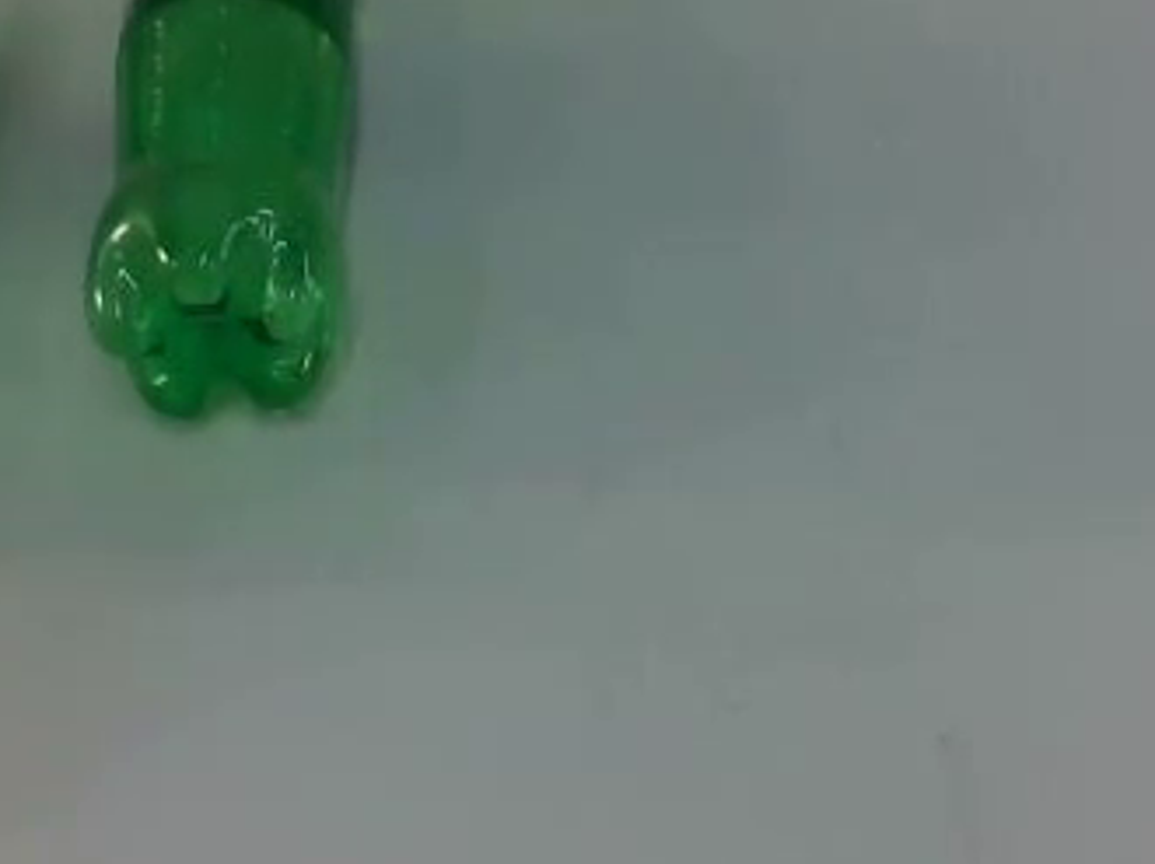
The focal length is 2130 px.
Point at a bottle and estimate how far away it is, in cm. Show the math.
Pixel: (215, 264)
Opposite edges: (118, 76), (352, 85)
Size in pixels = √((352 − 118)² + (85 − 76)²) = 234 px
True size ≈ 5.9 cm
Depth = focal length × true size / size in pixels = 2130 × 5.9 / 234 = 53.7 cm
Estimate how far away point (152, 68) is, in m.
0.53
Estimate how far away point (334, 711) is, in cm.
46.3
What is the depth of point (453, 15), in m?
0.62
